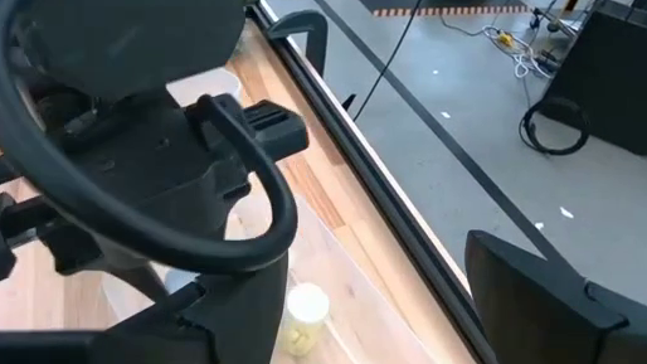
please estimate depth for the table at (371,349)
Report lengths in centimeters. Round it.
=> 32 centimetres
What's the distance to the spot at (293,247) from the camera position in centimeters? Round it.
=> 37 centimetres
I'm checking: the spot at (432,24) further than 210 centimetres from the camera? Yes or no?
=> Yes
The spot at (283,100) or the spot at (267,252): which one is farther away from the camera?
=> The spot at (283,100)
How far away does the spot at (305,256) sit from the point where this was shot in centimeters? Round it.
=> 37 centimetres
Let me know whether the spot at (604,236) is farther from the camera than 200 centimetres. Yes or no?
=> No
